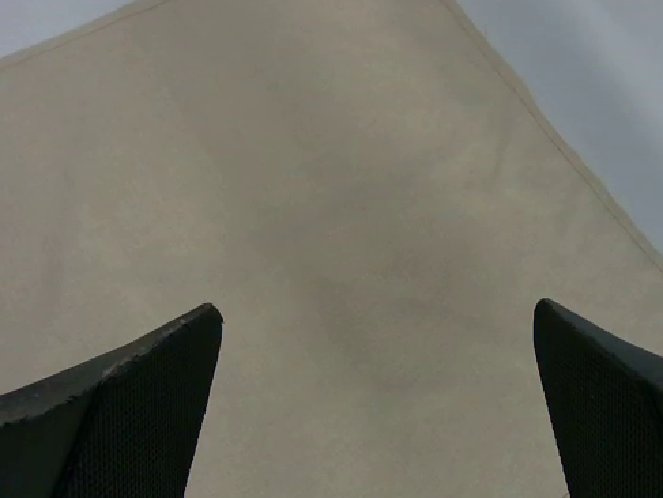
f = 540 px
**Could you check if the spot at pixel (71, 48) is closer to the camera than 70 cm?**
Yes.

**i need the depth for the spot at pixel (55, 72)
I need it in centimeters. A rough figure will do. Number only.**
42

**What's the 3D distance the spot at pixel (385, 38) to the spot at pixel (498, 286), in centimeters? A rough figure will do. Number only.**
23

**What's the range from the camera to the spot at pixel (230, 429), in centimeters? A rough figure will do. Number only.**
35

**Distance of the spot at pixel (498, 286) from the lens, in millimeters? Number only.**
382

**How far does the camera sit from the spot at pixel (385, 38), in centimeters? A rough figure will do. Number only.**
44

